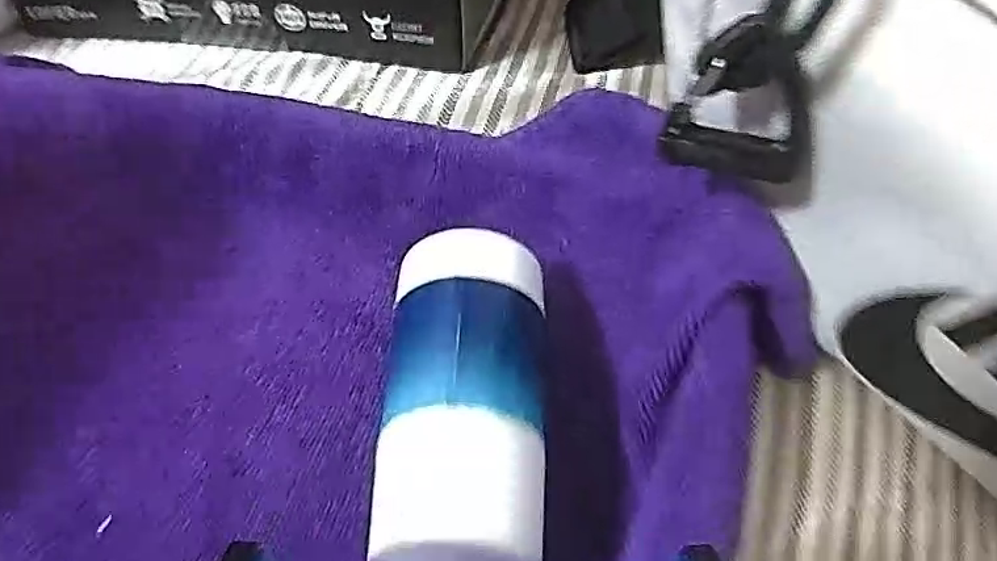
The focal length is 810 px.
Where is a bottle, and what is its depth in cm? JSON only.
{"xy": [463, 407], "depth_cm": 16.2}
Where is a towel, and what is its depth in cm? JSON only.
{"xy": [141, 302], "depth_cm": 22.1}
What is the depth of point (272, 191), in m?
0.226
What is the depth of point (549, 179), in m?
0.200
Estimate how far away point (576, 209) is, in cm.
19.9
